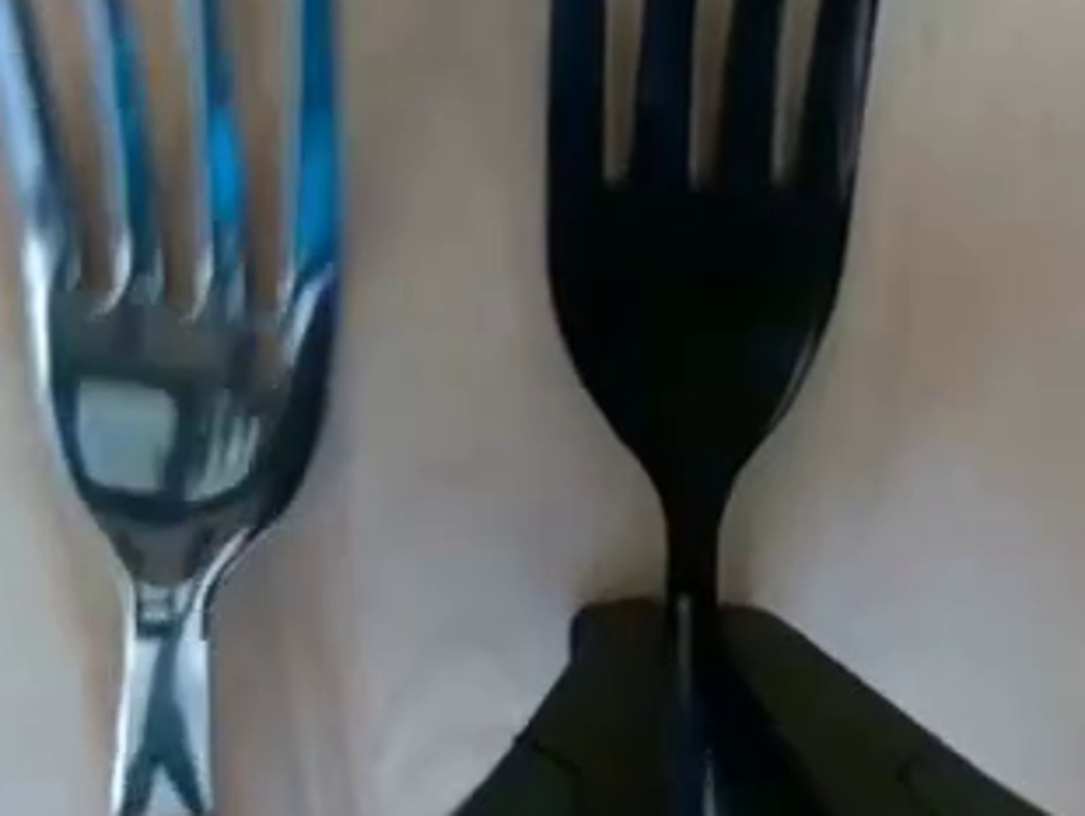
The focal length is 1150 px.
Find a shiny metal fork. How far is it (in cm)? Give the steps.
Pixel: (183, 369)
Edges: (31, 335), (335, 307)
Size in pixels = sqrt((335 - 31)^2 + (335 - 307)^2) = 305 px
Physical size: about 2.2 cm
Distance from the camera = focal length * physical size / size in pixels = 1150 * 2.2 / 305 = 8.3 cm
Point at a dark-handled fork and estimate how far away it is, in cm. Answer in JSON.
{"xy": [691, 253], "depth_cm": 8.6}
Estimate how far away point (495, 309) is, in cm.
8.4
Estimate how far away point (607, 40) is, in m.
0.080
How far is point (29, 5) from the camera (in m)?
0.075
